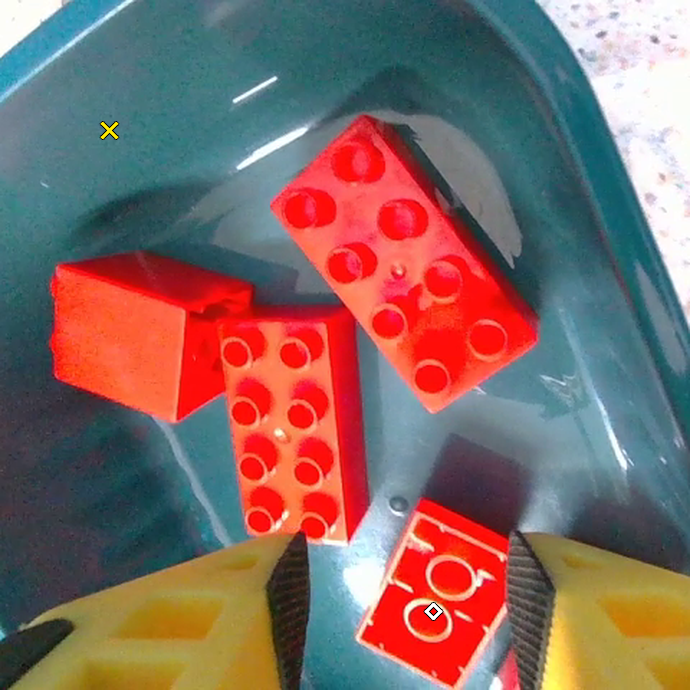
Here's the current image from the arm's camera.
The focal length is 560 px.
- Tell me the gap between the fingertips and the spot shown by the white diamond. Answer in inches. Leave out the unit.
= 2.7
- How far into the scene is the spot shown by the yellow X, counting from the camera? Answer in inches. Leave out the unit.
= 4.5
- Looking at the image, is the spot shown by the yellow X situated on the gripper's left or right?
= left
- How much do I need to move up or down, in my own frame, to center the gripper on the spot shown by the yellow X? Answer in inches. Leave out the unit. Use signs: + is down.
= -2.4
